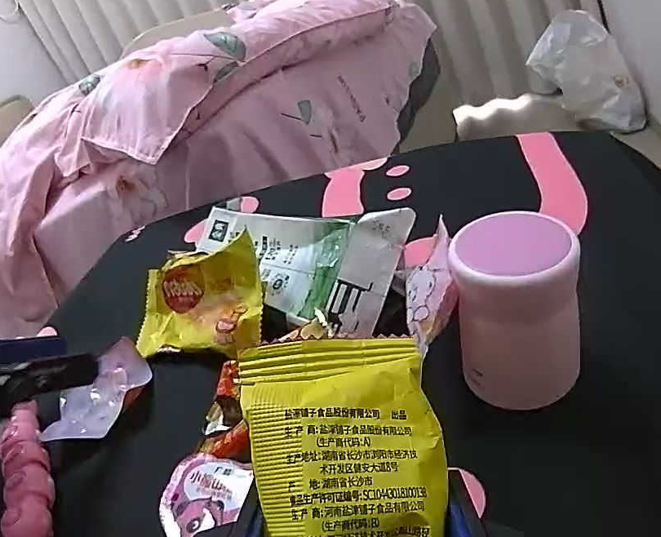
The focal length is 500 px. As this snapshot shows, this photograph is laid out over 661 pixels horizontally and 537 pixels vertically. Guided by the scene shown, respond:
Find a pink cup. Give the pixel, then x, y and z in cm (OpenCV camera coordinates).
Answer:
(518, 312), at (6.5, 1.4, 16.7)

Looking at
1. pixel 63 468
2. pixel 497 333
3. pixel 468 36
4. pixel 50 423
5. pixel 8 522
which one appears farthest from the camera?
pixel 468 36

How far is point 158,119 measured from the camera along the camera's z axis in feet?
1.637

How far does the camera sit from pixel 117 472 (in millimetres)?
236

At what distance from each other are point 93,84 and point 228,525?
0.880 metres

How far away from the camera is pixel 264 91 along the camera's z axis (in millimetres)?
607

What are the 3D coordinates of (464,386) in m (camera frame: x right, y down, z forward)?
(0.059, 0.051, 0.212)

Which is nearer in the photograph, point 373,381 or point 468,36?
point 373,381

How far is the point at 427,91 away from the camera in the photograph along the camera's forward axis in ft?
4.601

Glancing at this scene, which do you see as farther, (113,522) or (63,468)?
(63,468)

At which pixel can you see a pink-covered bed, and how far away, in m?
(232, 91), 0.570 m

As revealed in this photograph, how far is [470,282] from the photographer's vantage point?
172 mm

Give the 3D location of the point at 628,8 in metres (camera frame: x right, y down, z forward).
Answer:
(0.945, -0.917, 1.302)

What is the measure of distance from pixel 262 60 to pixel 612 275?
0.506 meters

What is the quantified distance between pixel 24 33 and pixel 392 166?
3.087 m

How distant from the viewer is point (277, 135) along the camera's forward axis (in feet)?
1.977

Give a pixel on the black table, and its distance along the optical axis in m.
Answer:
(641, 467), 0.149 m

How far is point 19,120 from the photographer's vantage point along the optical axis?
227.3 cm

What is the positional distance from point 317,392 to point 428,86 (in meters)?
1.482

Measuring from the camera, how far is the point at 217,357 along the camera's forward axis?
29.0 cm
